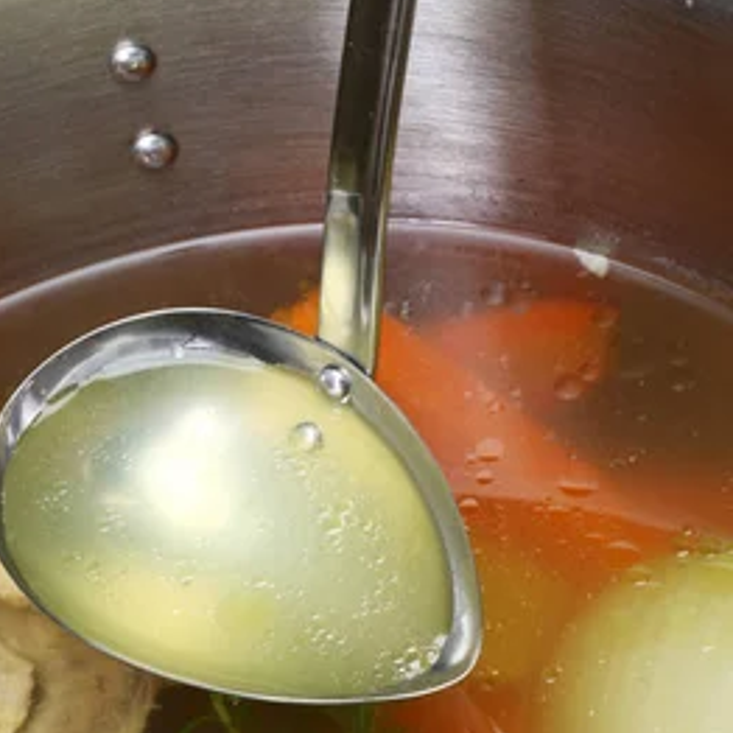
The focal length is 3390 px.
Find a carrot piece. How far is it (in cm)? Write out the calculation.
Pixel: (535, 348)
Opposite edges: (426, 337), (614, 353)
Size in pixels = √((614 - 426)² + (353 - 337)²) = 189 px
Real size ≈ 3.9 cm
Distance = focal length · real size / size in pixels = 3390 · 3.9 / 189 = 70.0 cm
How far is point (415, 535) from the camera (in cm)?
63.8
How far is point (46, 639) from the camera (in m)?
0.656
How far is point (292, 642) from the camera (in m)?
0.631
